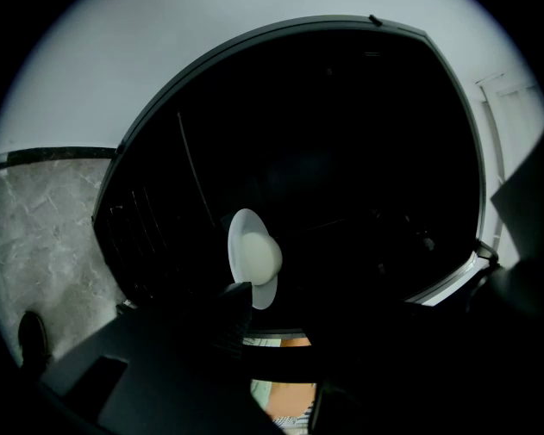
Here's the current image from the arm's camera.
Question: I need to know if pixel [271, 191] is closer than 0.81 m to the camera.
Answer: Yes.

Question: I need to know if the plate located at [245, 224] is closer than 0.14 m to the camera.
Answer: No.

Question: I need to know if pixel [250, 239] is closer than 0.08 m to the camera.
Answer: No.

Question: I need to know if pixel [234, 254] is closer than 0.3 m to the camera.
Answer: Yes.

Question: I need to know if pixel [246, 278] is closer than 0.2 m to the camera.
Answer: Yes.

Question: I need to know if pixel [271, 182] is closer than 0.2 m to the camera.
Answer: No.

